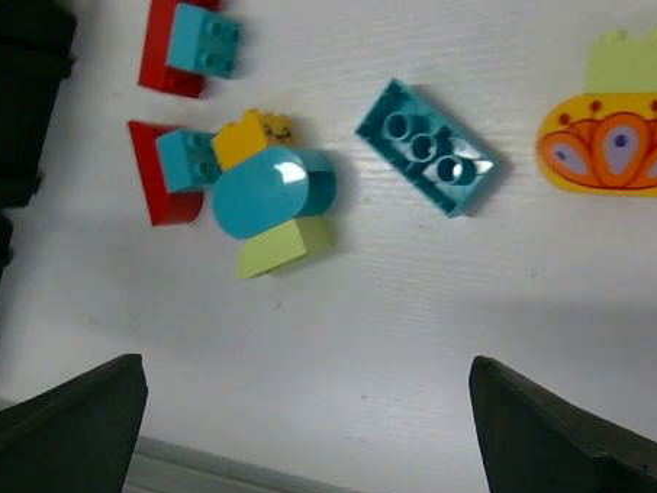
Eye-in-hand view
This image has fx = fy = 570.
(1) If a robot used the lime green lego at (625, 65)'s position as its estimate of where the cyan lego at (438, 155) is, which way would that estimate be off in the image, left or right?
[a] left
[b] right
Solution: [b]
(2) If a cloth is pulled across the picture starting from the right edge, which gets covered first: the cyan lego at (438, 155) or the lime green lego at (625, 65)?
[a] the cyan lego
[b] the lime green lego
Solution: [b]
